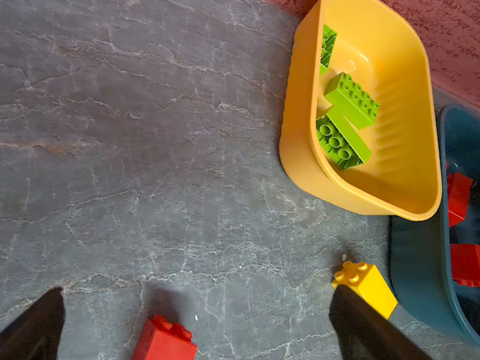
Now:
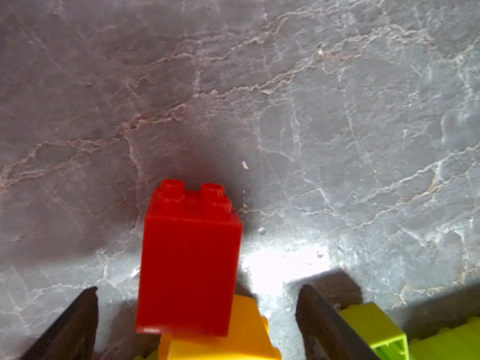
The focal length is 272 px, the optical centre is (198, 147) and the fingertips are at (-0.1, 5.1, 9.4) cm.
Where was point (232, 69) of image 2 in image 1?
[201, 263]
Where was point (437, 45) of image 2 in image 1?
[288, 279]
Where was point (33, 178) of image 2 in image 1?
[83, 292]
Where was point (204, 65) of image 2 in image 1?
[189, 257]
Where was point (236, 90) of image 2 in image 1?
[200, 274]
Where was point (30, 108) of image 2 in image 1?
[100, 252]
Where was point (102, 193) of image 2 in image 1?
[117, 314]
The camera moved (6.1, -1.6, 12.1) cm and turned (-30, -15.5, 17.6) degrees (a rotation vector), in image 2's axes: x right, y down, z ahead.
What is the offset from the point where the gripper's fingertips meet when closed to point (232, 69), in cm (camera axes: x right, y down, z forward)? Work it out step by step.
Same point in image 1: (201, 263)
Lens distortion: small
With the camera's turn undone = (201, 263) rotated by (30, 15.5, -17.6) degrees = (287, 100)
Parallax in x = 287 − 232 = 55 px
Pixels from centre = 287 − 198 = 89 px
Depth = (focal length × move right − pixels from centre × move ahead) / parallax = (272 × 6.1 − 89 × 12.1) / 55 = (1659.2 − 1076.9) / 55 = 582.3 / 55 = 10.6 cm
Right of the camera ≈ 1.3 cm
Down from the camera ≈ -2.8 cm
From the fingertips = (right, down, depth) − fingertips = (1.3, -2.8, 10.6) − (-0.1, 5.1, 9.4) = (1.4, -7.9, 1.2) cm
Is that point where the fingertips would close? no
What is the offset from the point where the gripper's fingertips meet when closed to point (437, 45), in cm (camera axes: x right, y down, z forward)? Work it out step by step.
Same point in image 1: (288, 279)
Lens distortion: small
With the camera's turn undone = (288, 279) rotated by (30, 15.5, -17.6) degrees = (386, 90)
Parallax in x = 386 − 437 = -51 px
Pixels from centre = 386 − 198 = 188 px
Depth = (focal length × move right − pixels from centre × move ahead) / parallax = (272 × 6.1 − 188 × 12.1) / (-51) = (1659.2 − 2274.8) / (-51) = -615.6 / (-51) = 12.1 cm
Right of the camera ≈ 10.7 cm
Down from the camera ≈ -4.3 cm
From the fingertips = (right, down, depth) − fingertips = (10.7, -4.3, 12.1) − (-0.1, 5.1, 9.4) = (10.8, -9.4, 2.7) cm
Is that point where the fingertips would close? no
